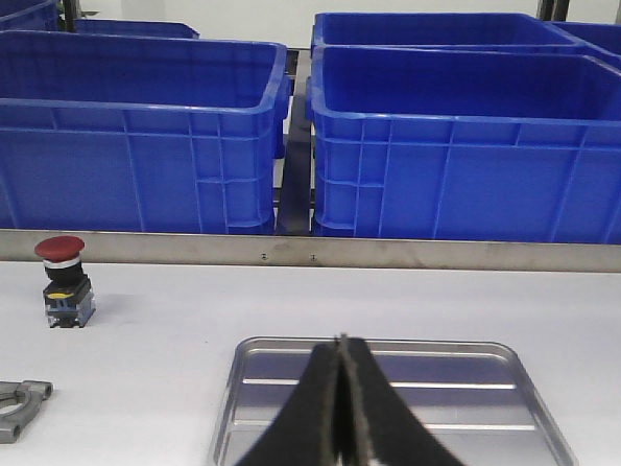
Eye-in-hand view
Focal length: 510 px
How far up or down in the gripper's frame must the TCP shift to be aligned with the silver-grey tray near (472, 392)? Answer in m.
down: 0.183
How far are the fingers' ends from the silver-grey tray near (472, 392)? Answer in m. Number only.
0.320
